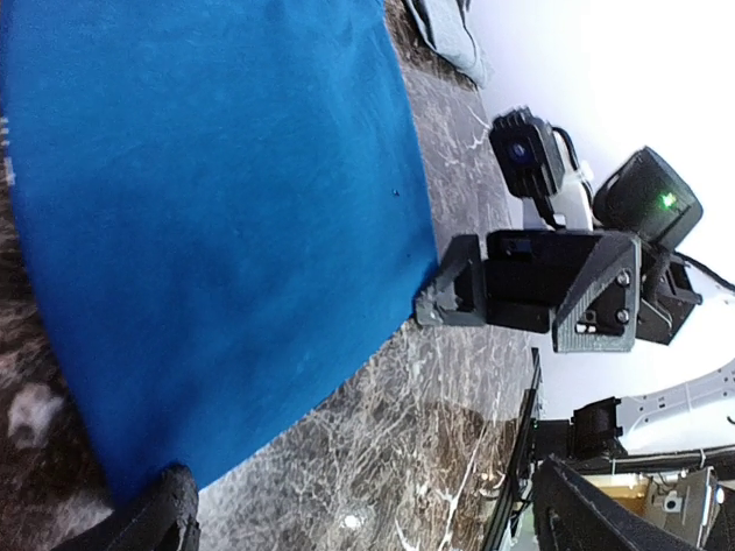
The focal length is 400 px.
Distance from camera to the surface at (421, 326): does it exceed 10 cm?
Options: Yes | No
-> Yes
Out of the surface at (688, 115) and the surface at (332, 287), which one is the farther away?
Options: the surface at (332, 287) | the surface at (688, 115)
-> the surface at (688, 115)
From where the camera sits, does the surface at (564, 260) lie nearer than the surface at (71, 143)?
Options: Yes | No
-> No
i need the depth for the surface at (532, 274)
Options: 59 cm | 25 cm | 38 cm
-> 25 cm
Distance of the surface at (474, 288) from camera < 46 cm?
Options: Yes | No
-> Yes
